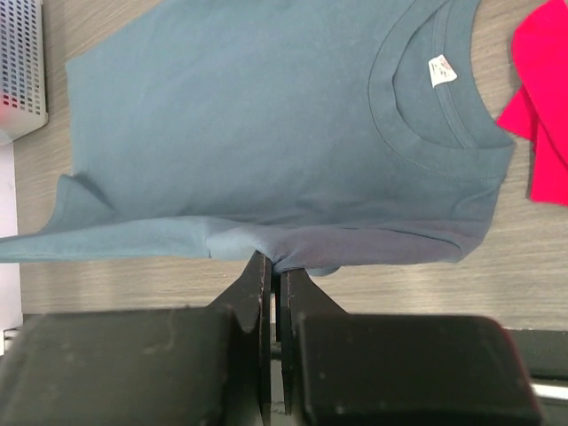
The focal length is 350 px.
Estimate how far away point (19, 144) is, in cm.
71.4
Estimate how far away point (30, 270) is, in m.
0.694
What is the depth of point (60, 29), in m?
0.636
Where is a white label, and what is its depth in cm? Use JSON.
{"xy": [442, 73], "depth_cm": 31.4}
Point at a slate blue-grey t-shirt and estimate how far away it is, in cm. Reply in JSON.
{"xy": [282, 129], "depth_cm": 39.5}
